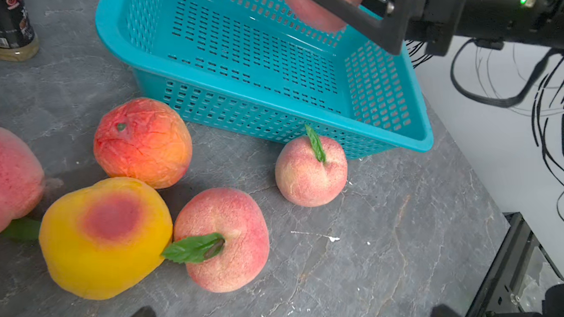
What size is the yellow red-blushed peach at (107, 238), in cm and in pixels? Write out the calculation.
True span ≈ 6.8 cm
Edges: (87, 187), (127, 289)
Span in pixels = √((127 - 87)² + (289 - 187)²) = 110 px
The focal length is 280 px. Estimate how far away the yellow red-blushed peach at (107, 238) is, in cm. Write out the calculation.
Distance from the camera = focal length × true span / span in pixels = 280 × 6.8 / 110 = 17.3 cm
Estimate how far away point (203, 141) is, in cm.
31.2
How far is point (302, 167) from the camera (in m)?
0.283
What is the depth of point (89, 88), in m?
0.274
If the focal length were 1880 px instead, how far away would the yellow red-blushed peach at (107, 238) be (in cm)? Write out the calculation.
Distance from the camera = focal length × true span / span in pixels = 1880 × 6.8 / 110 = 116.2 cm
